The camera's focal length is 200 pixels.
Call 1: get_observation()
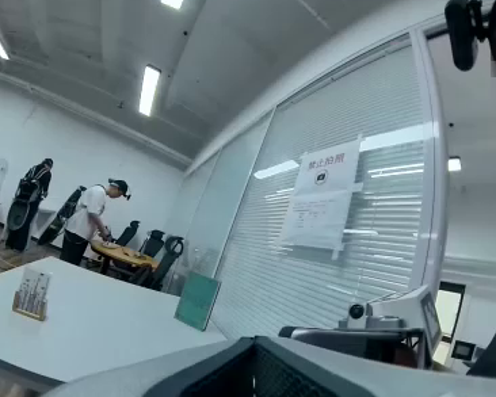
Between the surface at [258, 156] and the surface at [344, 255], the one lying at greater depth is the surface at [258, 156].
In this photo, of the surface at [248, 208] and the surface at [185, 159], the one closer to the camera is the surface at [248, 208].
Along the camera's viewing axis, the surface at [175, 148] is 4.58 m out.
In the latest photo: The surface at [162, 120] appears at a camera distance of 4.20 m.
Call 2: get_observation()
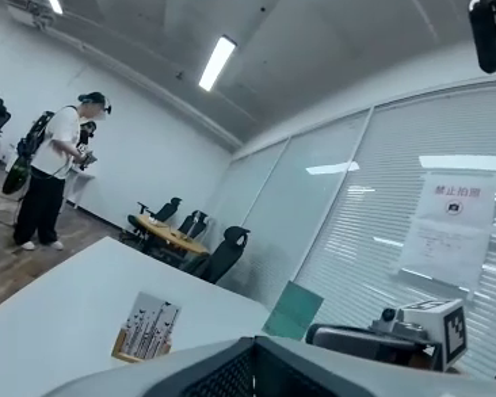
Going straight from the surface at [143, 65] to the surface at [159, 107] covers 0.94 m.
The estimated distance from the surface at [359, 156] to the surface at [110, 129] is 4.57 m.
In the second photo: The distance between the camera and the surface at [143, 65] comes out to 3.66 m.
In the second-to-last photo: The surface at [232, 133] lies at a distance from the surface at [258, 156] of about 1.13 m.
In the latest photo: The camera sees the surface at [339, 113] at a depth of 1.84 m.
